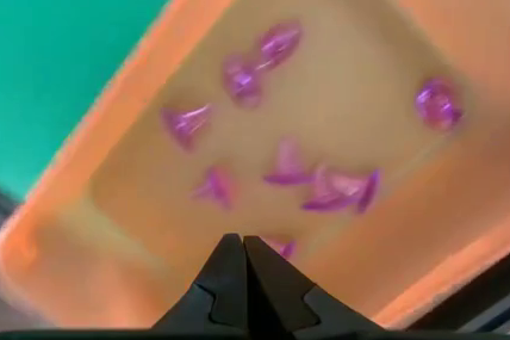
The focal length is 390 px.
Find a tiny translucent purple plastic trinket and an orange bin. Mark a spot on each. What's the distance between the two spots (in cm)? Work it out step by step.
Tiny translucent purple plastic trinket: pixel (440, 112), depth ≈ 16.0 cm
Orange bin: pixel (101, 247), depth ≈ 20.4 cm
Difference across the image ≈ 16.5 cm
Depth difference = 20.4 − 16.0 = 4.4 cm
Total distance = √(difference across the image² + depth difference²) = √(16.5² + 4.4²) = 17.1 cm
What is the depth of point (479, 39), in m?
0.128
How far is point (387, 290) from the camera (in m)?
0.166
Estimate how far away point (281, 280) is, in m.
0.076
